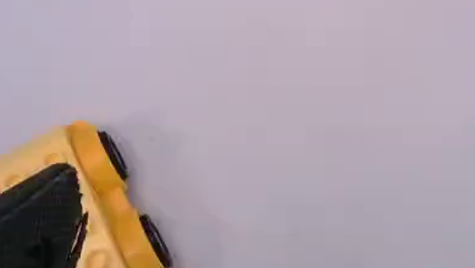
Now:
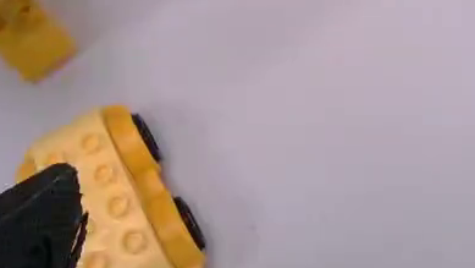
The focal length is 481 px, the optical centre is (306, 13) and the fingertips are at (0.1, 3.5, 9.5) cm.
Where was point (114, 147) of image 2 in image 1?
[79, 165]
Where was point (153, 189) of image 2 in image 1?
[118, 207]
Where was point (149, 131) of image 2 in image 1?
[116, 148]
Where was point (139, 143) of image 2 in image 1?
[105, 161]
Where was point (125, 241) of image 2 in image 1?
[88, 262]
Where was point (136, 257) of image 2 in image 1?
out of view
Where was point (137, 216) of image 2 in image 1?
[102, 235]
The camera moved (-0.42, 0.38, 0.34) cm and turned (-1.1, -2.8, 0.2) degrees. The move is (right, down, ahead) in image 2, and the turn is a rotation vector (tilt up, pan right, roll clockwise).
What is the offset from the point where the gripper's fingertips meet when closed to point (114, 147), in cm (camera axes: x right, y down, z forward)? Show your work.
Match in image 1: (79, 165)
Lens distortion: small
With the camera's turn undone = (79, 165) rotated by (1.1, 2.8, -0.2) degrees = (109, 153)
Parallax in y = 153 - 147 = 6 px, too small to triangulate
Depth ≈ 21.7 cm
Right of the camera = (x - centre x) * depth / focal length = (114 - 306) * 21.7 / 481 = -8.7 cm
Down from the camera = (y - centre y) * depth / focal length = (147 - 13) * 21.7 / 481 = 6.0 cm
From the fingertips = (right, down, depth) - fingertips = (-8.7, 6.0, 21.7) - (0.1, 3.5, 9.5) = (-8.8, 2.5, 12.2) cm
Is that point where the fingertips would close? no
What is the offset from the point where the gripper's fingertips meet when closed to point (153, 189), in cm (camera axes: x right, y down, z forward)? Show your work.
Match in image 1: (118, 207)
Lens distortion: small
With the camera's turn undone = (118, 207) rotated by (1.1, 2.8, -0.2) degrees = (147, 194)
Parallax in x = 147 - 153 = -6 px, too small to triangulate
Depth ≈ 22.3 cm
Right of the camera = (x - centre x) * depth / focal length = (153 - 306) * 22.3 / 481 = -7.1 cm
Down from the camera = (y - centre y) * depth / focal length = (189 - 13) * 22.3 / 481 = 8.2 cm
From the fingertips = (right, down, depth) - fingertips = (-7.1, 8.2, 22.3) - (0.1, 3.5, 9.5) = (-7.2, 4.7, 12.8) cm
Is that point where the fingertips would close? no
